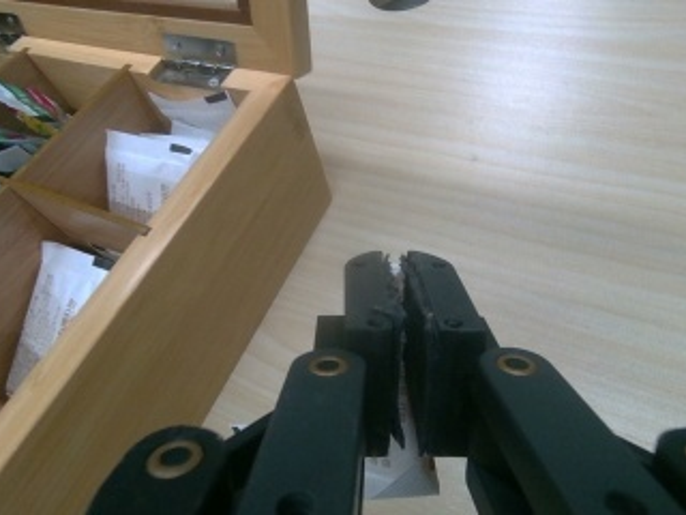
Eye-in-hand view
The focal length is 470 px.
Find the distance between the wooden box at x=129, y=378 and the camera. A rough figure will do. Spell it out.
fourteen centimetres

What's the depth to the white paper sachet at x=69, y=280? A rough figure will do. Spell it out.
seventeen centimetres

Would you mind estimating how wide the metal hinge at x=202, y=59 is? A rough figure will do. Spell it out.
two centimetres

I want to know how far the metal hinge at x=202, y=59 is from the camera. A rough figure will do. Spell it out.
nineteen centimetres

